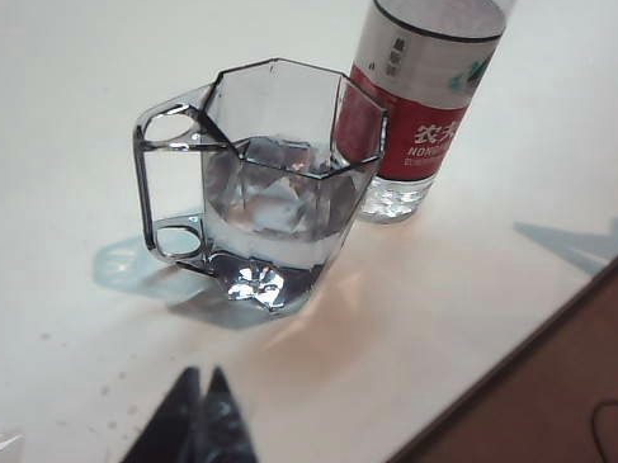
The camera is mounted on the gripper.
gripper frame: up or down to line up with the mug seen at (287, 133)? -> Go down.
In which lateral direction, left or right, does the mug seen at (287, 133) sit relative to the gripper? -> My answer: right.
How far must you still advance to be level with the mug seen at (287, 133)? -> Close to 19.3 centimetres.
